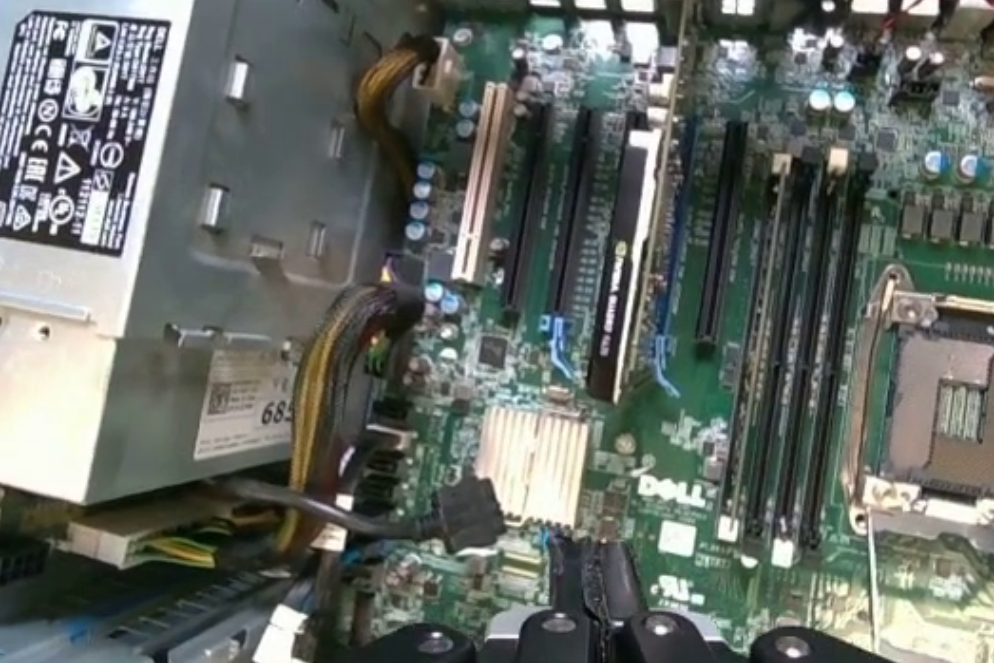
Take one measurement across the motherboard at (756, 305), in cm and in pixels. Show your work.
Actual size ≈ 24.0 cm
Endpoints: (749, 641), (763, 41)
Apparent size = √((763 - 749)² + (641 - 41)²) = 600 px
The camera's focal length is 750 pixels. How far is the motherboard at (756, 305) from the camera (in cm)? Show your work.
Distance from the camera = focal length · actual size / apparent size = 750 · 24.0 / 600 = 30.0 cm
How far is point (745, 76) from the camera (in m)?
0.31
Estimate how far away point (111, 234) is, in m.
0.20
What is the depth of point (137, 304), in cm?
19.7
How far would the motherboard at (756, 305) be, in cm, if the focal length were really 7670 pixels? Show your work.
Distance from the camera = focal length · actual size / apparent size = 7670 · 24.0 / 600 = 306.8 cm
